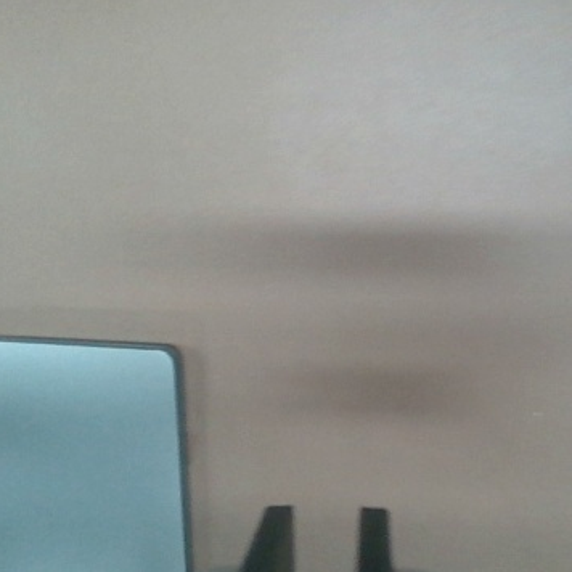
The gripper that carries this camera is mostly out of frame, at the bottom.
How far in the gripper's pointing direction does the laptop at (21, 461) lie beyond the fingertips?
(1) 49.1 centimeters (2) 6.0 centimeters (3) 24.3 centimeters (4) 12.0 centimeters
(3) 24.3 centimeters
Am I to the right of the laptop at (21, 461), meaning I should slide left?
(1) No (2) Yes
(2) Yes
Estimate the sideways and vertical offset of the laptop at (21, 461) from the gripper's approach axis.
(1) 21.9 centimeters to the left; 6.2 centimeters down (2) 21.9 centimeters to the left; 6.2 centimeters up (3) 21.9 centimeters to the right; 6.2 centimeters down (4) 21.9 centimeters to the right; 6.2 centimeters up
(1) 21.9 centimeters to the left; 6.2 centimeters down
